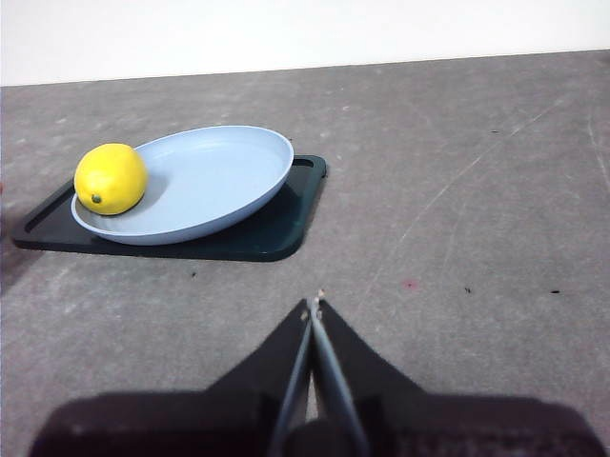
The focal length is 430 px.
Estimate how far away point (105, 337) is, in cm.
28.4
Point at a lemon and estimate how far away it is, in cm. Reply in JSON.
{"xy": [111, 176], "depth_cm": 36.1}
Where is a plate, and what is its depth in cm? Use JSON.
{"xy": [213, 175], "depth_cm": 42.7}
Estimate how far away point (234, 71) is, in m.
0.768
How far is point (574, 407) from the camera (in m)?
0.210
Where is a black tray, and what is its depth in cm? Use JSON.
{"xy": [272, 233], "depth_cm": 34.6}
